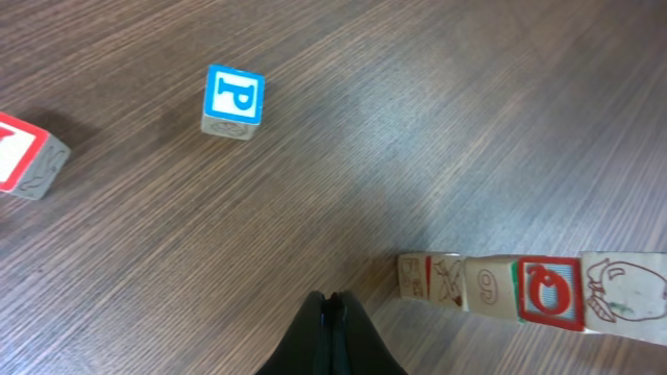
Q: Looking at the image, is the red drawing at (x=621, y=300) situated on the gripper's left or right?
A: To grasp the red drawing at (x=621, y=300), the jaws have to slide right.
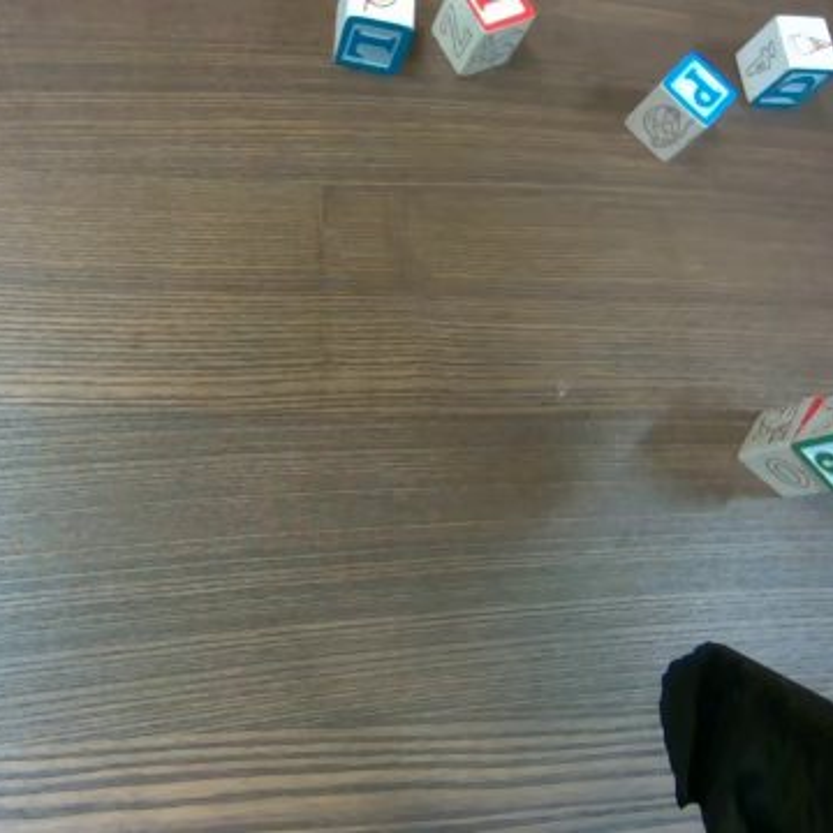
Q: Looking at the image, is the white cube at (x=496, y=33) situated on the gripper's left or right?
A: To grasp the white cube at (x=496, y=33), the jaws have to slide right.
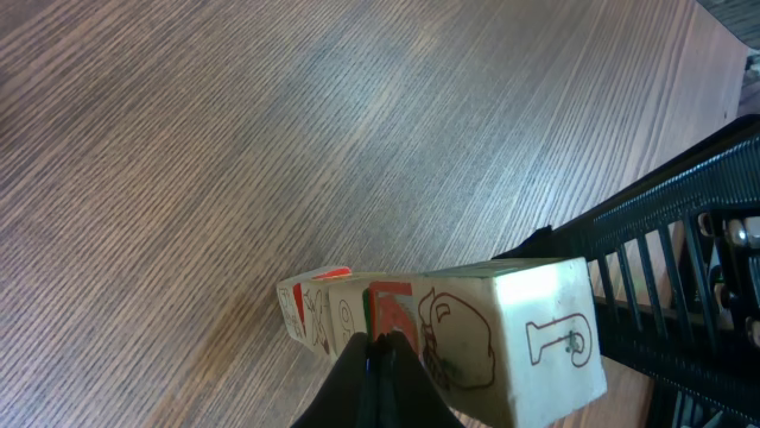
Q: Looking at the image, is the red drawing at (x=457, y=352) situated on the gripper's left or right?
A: To grasp the red drawing at (x=457, y=352), the jaws have to slide right.
